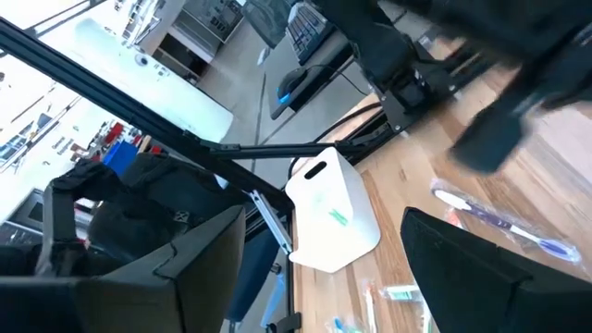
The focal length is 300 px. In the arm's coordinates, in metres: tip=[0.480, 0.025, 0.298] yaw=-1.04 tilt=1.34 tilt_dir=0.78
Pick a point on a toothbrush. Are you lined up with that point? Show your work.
Toothbrush: at (558, 249)
Going straight down, the gripper lands: below the picture
Offset right in the picture ~ 0.049 m
Offset up in the picture ~ 0.105 m
Picture right, in the arm's axes = (cos(yaw), sin(yaw)) = (cos(-1.04), sin(-1.04)) = (0.506, -0.862)
Picture up, in the arm's axes = (-sin(yaw), cos(yaw)) = (0.862, 0.506)
Move = offset right * picture right + offset up * picture up = 0.049 * (0.506, -0.862) + 0.105 * (0.862, 0.506) = (0.115, 0.011) m
Goal = tip + move = (0.480, 0.025) + (0.115, 0.011) = (0.595, 0.036) m
Length of the move = sqrt(0.115**2 + 0.011**2) = 0.116 m
Lined up (within 0.02 m)? 0.116 >= 0.02, so no
